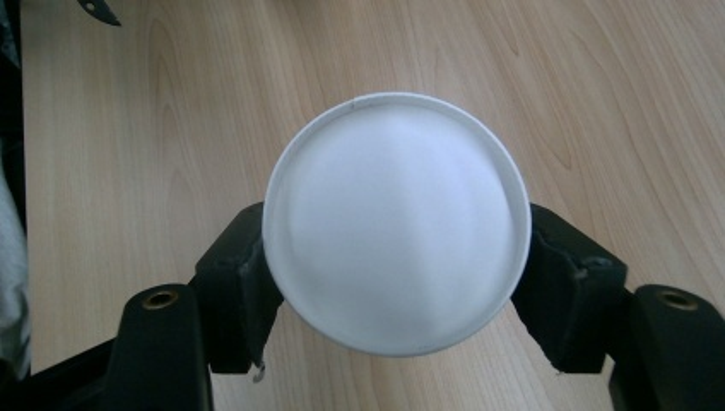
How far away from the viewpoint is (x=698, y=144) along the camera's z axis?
26.2 cm

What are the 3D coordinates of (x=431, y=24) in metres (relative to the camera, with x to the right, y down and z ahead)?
(0.057, -0.147, 0.303)

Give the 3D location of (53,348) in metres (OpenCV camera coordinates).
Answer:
(-0.223, 0.104, 0.267)

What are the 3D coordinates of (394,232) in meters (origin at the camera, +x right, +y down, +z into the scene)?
(0.007, 0.006, 0.078)

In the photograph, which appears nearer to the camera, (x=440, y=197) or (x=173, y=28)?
(x=440, y=197)

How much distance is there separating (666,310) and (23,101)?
1.452 feet

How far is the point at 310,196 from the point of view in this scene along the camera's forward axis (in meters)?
0.080

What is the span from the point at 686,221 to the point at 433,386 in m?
0.204

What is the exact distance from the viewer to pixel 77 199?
0.962ft

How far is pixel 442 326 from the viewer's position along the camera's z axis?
0.242 feet

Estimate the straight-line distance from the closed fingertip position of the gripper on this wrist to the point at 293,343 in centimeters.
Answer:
17.5

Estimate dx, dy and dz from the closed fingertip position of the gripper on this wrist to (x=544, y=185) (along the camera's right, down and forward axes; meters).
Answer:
(0.121, -0.020, 0.152)

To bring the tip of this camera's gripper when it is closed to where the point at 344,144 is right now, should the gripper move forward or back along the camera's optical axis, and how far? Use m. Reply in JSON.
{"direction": "back", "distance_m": 0.031}

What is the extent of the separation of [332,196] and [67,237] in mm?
305

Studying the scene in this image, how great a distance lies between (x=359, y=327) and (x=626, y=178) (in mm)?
268

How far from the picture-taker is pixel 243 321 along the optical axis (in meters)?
0.071

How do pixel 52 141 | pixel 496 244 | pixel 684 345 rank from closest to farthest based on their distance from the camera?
pixel 684 345
pixel 496 244
pixel 52 141

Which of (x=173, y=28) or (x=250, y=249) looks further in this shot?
(x=173, y=28)

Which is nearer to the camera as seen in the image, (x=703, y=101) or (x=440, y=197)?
(x=440, y=197)

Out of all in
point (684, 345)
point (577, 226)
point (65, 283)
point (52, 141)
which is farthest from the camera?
point (52, 141)

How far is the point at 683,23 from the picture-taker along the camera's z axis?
28.5 cm

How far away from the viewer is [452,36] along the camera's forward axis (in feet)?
0.980

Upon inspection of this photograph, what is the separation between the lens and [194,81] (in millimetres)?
309

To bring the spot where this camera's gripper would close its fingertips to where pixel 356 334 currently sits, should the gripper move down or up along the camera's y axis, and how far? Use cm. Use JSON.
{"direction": "down", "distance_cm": 1.9}

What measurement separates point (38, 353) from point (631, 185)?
1.445 feet

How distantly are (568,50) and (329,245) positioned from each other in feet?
0.977

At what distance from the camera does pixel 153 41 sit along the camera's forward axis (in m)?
0.322
